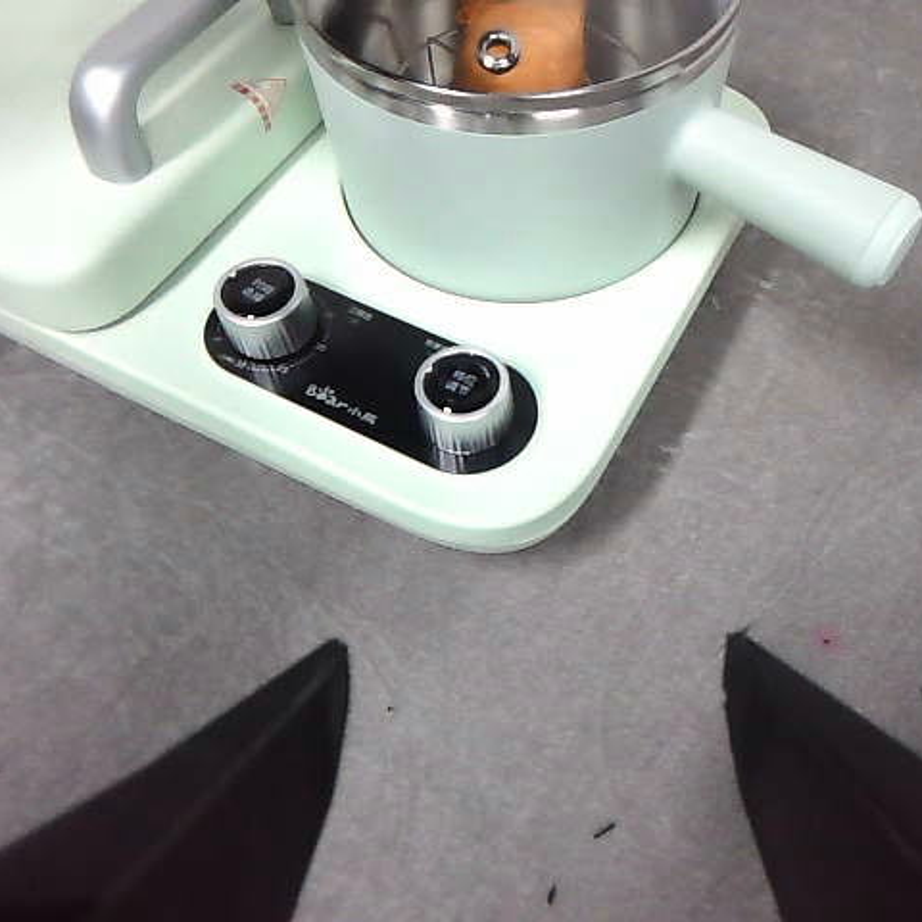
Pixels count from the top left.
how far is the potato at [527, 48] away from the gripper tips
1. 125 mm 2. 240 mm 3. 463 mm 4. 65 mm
2
